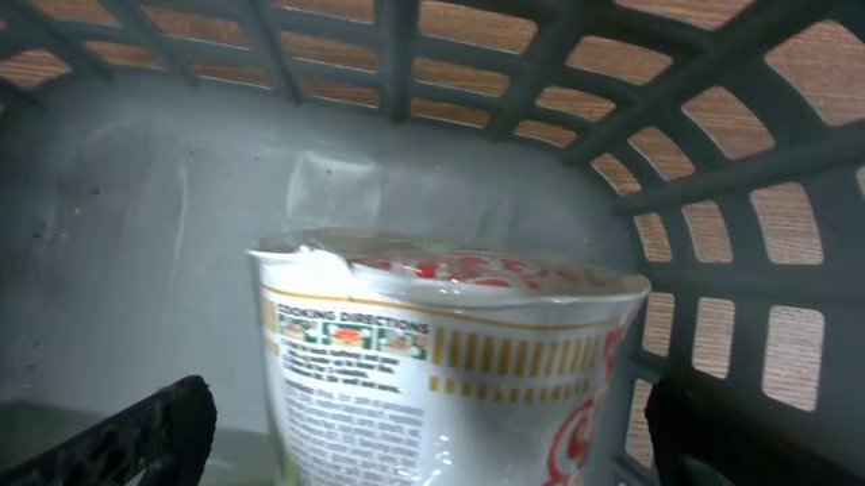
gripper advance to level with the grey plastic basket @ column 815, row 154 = 0.013 metres
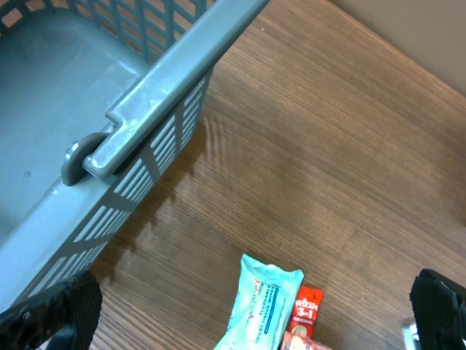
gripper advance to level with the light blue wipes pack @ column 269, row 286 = 0.204 metres
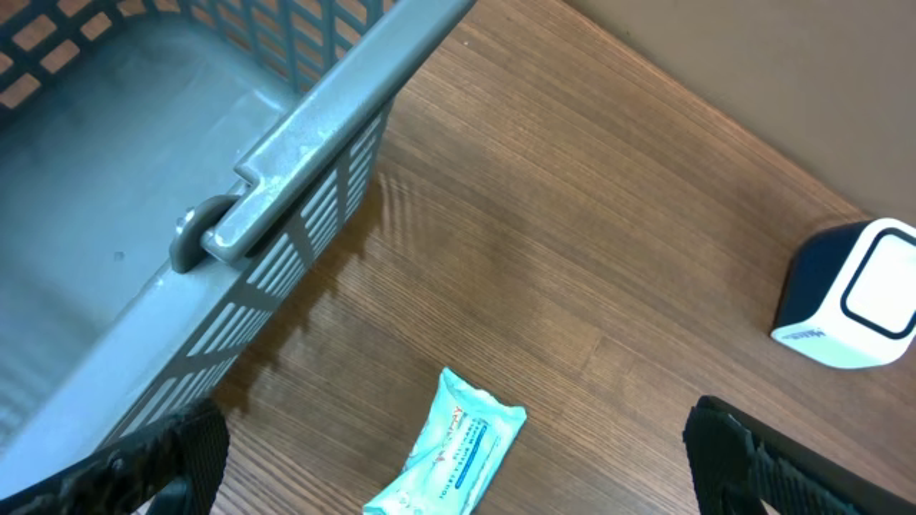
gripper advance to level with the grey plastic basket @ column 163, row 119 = 0.298 metres
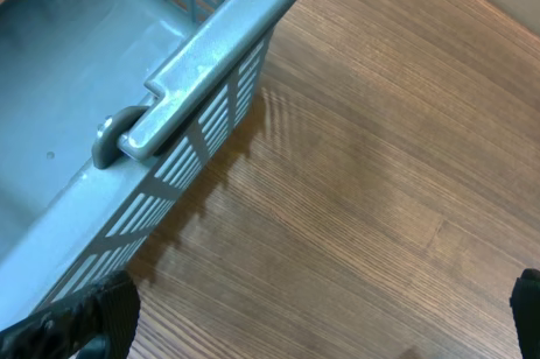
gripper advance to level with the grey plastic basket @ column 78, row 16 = 0.313 metres
